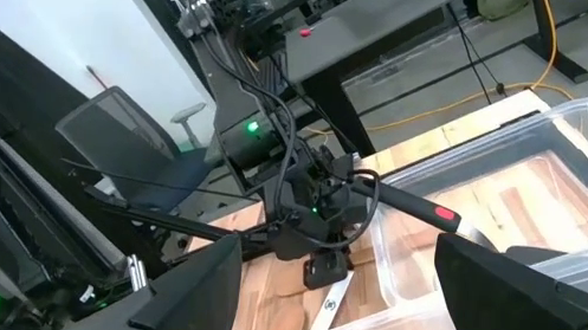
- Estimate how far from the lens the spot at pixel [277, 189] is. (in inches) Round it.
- 16 inches
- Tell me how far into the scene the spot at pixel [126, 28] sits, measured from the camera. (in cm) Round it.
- 341 centimetres
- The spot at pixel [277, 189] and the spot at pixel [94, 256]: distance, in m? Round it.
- 3.02 metres
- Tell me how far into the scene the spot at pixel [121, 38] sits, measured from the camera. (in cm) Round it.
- 342 centimetres
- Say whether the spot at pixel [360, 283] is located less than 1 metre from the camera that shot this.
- Yep
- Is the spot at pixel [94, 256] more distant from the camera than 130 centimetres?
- Yep
